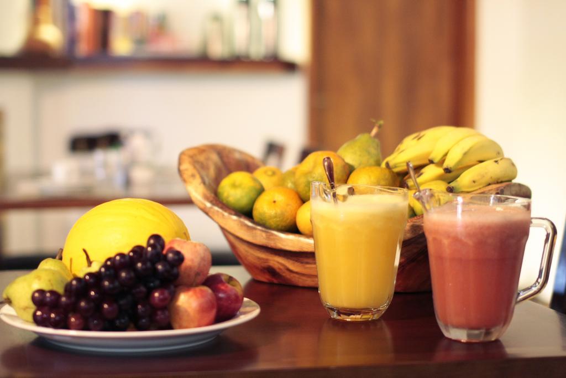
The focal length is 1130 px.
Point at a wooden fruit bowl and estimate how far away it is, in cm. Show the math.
Pixel: (289, 246)
Edges: (193, 201), (428, 258)
Size in the image = √((428 − 193)² + (258 − 201)²) = 242 px
Actual size ≈ 30.7 cm
Distance = focal length × actual size / size in the image = 1130 × 30.7 / 242 = 143.4 cm
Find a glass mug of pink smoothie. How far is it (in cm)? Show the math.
Pixel: (479, 259)
Edges: (479, 195), (479, 341)
Size in the image = 341 − 195 = 146 px
Actual size ≈ 15.0 cm
Distance = focal length × actual size / size in the image = 1130 × 15.0 / 146 = 116.1 cm
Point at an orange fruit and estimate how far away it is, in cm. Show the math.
Pixel: (373, 176)
Edges: (350, 175), (398, 178)
Size in the image = √((398 − 350)² + (178 − 175)²) = 48 px
Actual size ≈ 6.1 cm
Distance = focal length × actual size / size in the image = 1130 × 6.1 / 48 = 143.6 cm
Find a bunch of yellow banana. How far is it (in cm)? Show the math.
Pixel: (451, 159)
Edges: (386, 158), (516, 167)
Size in the image = √((516 − 386)² + (167 − 158)²) = 130 px
Actual size ≈ 16.7 cm
Distance = focal length × actual size / size in the image = 1130 × 16.7 / 130 = 145.2 cm
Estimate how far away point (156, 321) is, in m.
1.11
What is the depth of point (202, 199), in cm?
146.0
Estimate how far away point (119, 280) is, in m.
1.10
